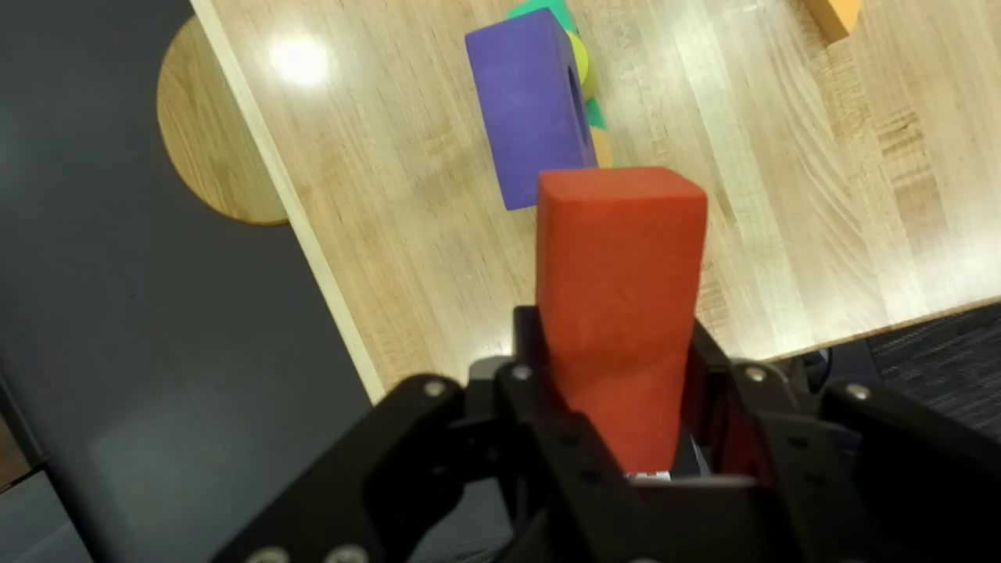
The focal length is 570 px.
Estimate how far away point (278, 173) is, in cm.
52.4
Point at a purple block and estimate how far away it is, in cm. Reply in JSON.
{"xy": [524, 102], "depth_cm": 23.7}
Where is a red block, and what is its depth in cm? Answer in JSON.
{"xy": [622, 258], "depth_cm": 13.1}
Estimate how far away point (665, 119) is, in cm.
43.9
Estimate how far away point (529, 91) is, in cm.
23.5
